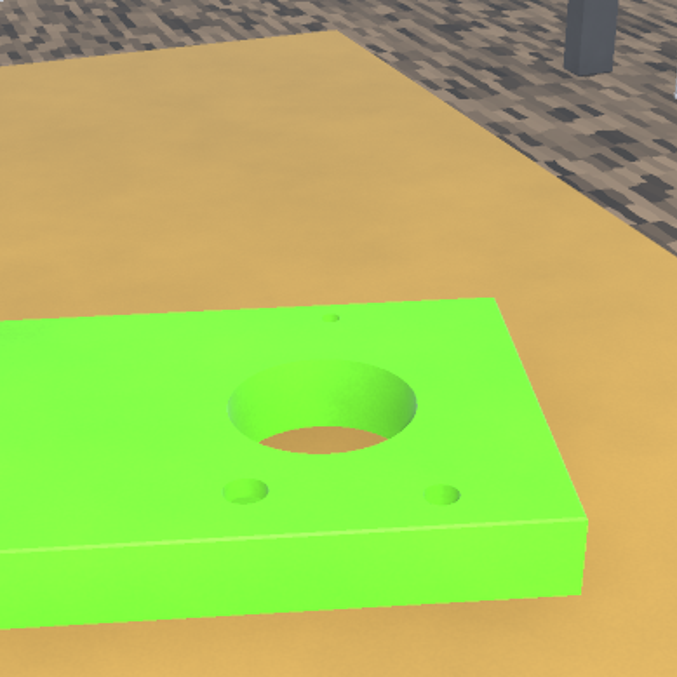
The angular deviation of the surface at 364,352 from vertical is 90 deg.
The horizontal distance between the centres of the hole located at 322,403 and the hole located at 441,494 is 0.042 m.
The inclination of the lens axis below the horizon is 27 deg.
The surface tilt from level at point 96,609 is 90 deg.
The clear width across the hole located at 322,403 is 0.040 m.
